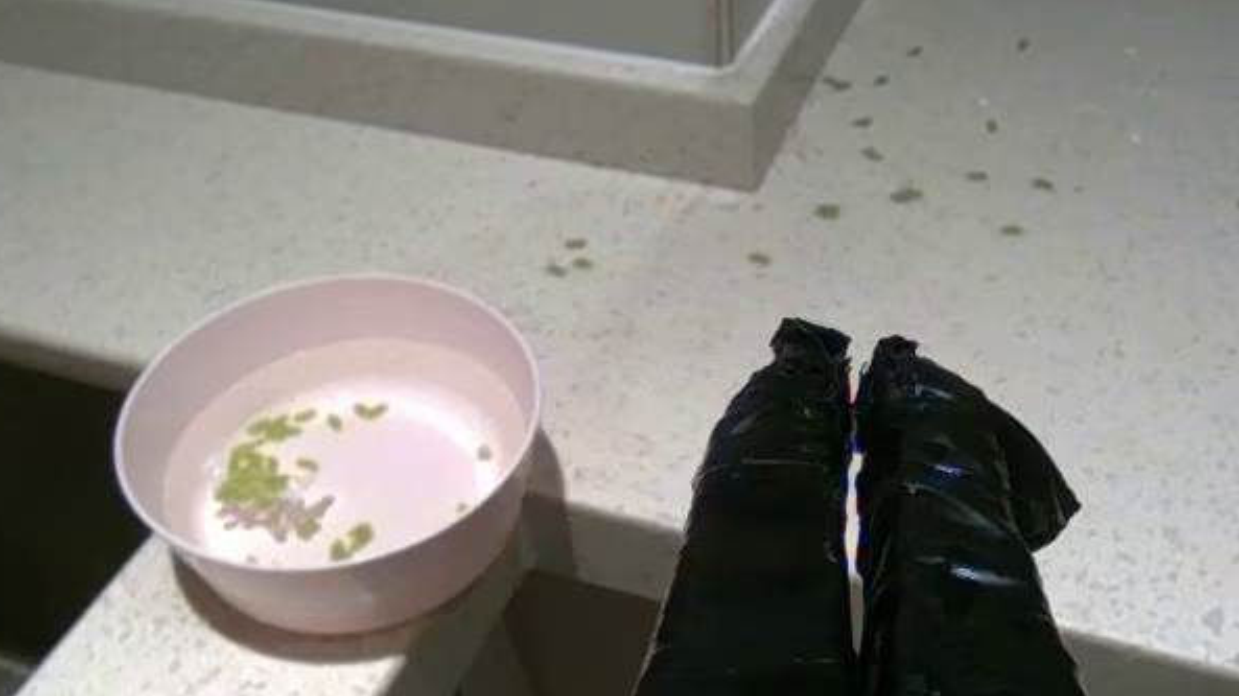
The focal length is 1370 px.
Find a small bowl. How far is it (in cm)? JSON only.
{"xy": [331, 421], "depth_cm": 43.5}
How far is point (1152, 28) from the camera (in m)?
0.625
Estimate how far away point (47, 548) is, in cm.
58.2
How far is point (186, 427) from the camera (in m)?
0.413
